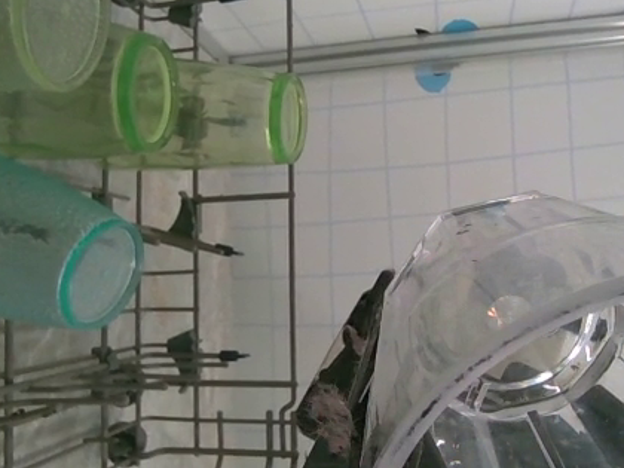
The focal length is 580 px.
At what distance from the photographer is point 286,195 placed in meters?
0.462

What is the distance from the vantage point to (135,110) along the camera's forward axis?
12.14 inches

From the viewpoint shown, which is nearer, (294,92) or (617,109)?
(294,92)

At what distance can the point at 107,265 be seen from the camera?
0.911 feet

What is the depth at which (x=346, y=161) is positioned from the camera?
0.812 m

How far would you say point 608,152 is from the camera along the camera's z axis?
72.3cm

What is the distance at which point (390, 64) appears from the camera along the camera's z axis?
31.07 inches

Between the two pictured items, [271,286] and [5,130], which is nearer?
[5,130]

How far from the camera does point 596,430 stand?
161 mm

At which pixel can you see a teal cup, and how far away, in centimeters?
[24,259], 25.2 centimeters

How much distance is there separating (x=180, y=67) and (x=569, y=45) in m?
0.560

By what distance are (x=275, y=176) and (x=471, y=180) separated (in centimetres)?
27.3

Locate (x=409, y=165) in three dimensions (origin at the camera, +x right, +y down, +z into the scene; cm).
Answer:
(13.3, -9.3, 78.9)

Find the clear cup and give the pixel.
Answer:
(587, 370)

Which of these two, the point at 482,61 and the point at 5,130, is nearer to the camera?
the point at 5,130

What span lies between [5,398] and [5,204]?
0.168 meters

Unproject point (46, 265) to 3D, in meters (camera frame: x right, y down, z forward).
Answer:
(-0.109, 0.013, 0.250)

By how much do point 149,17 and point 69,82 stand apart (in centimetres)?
31.3

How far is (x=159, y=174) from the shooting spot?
59.0 cm
